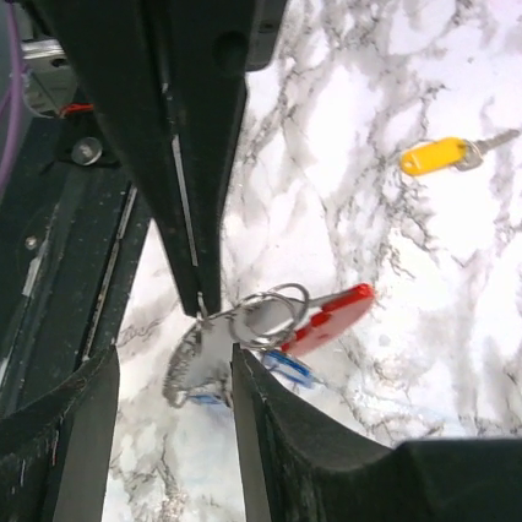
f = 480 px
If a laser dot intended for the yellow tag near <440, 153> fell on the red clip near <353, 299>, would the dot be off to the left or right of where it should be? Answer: Left
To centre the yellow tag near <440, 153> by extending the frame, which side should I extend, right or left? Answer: Right
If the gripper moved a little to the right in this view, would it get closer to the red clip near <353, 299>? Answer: Yes
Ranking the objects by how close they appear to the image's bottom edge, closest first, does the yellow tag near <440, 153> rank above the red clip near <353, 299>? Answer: No
